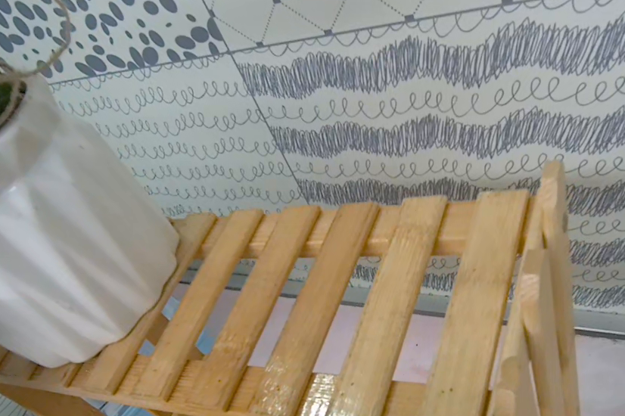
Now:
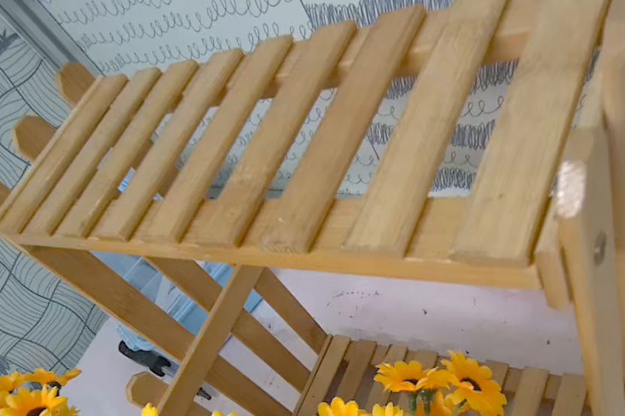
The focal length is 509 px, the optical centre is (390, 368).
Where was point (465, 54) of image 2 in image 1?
[415, 256]
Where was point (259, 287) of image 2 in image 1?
hidden
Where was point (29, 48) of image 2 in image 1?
out of view
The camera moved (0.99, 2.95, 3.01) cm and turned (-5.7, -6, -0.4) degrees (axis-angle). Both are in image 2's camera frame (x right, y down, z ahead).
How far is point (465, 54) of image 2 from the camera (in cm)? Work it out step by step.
In image 1: (415, 256)
Lens distortion: small, but non-square pixels can throw off triangulation
Depth ≈ 15.3 cm
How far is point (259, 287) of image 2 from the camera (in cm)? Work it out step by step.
In image 1: hidden, so can't triangulate
Depth ≈ 40.7 cm
